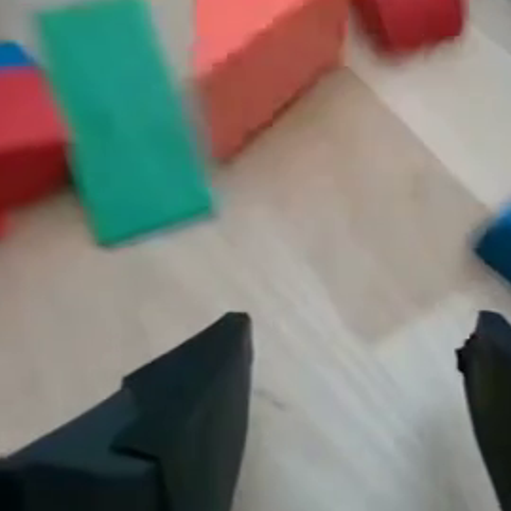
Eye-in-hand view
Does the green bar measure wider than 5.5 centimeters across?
Nope.
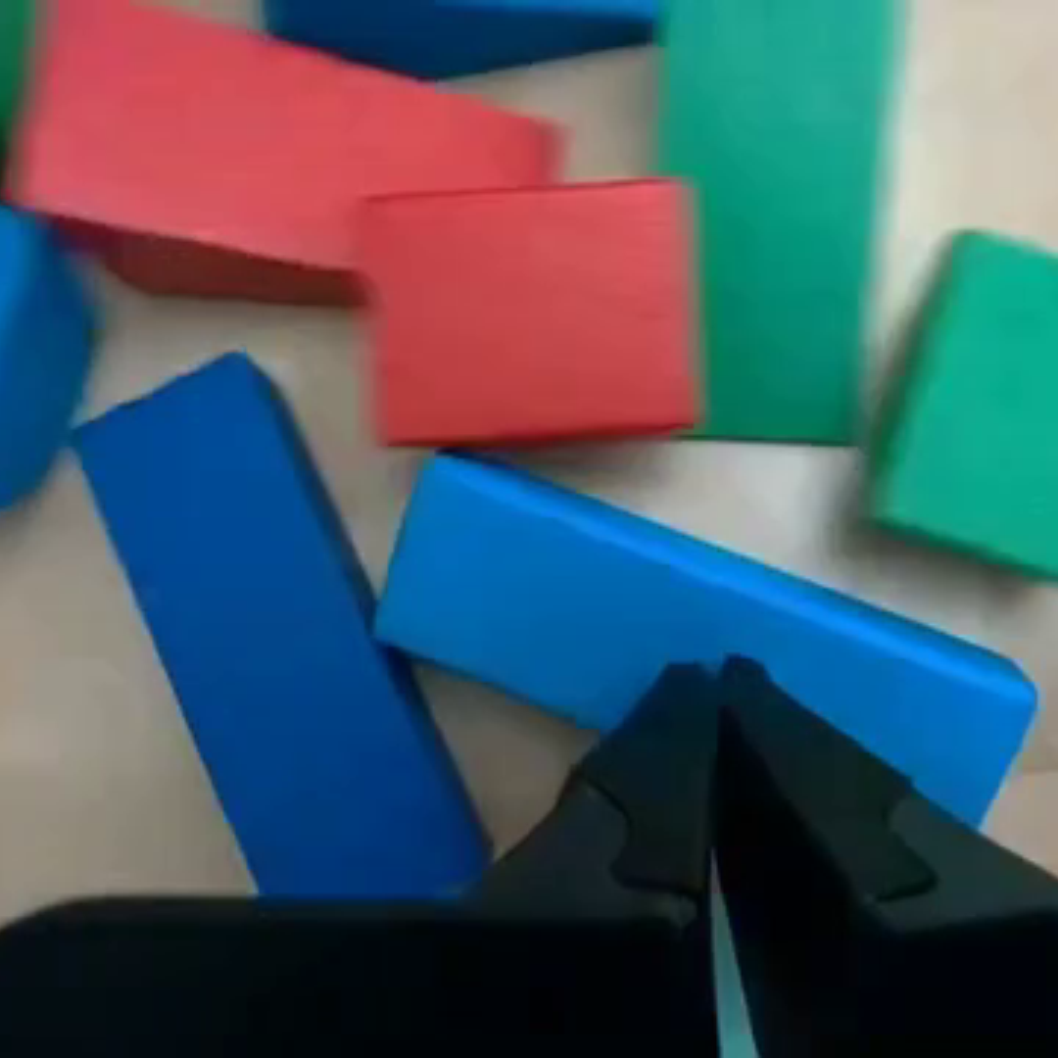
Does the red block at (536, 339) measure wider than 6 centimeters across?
Nope.
